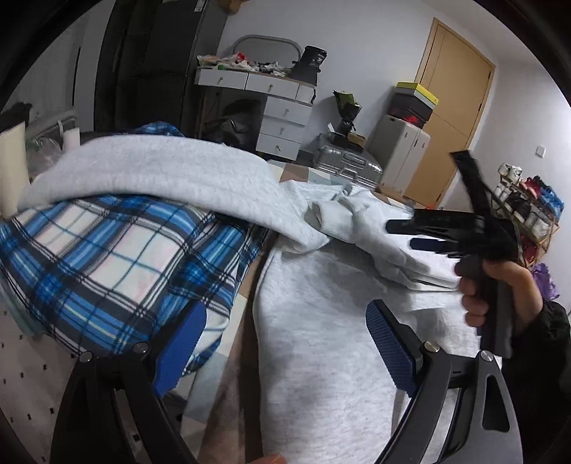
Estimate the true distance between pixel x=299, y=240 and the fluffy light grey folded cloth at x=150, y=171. 159 mm
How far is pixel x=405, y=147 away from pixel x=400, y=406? 1779 mm
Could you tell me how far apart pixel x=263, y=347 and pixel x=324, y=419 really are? 68 mm
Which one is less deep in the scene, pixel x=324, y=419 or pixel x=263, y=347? pixel x=324, y=419
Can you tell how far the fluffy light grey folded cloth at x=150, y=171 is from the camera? 154 mm
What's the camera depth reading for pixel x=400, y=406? 126 mm
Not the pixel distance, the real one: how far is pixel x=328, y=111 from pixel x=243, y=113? 752 mm
